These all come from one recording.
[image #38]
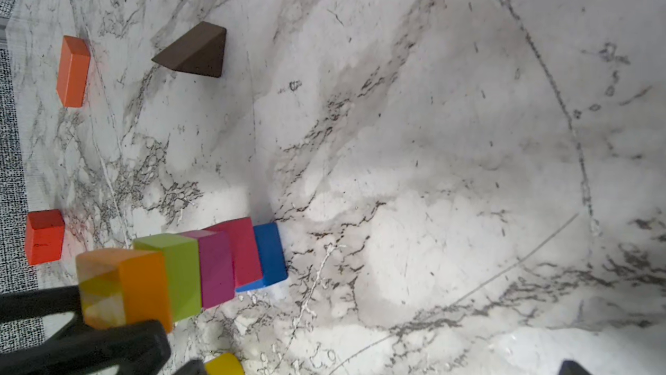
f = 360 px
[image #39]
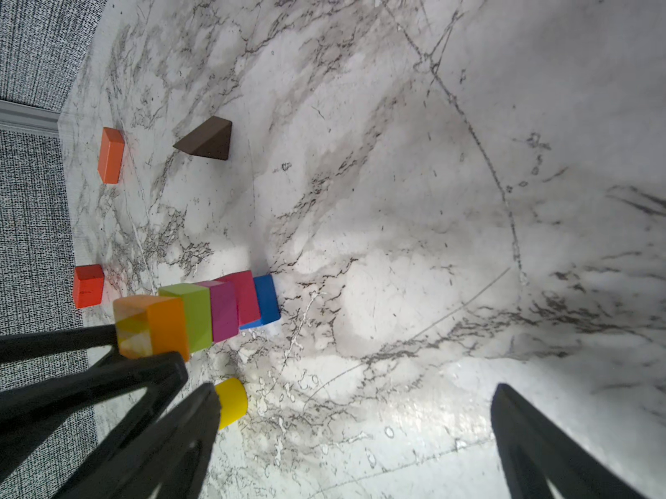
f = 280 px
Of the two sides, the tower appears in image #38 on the left.
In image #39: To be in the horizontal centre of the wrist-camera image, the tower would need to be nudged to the right.
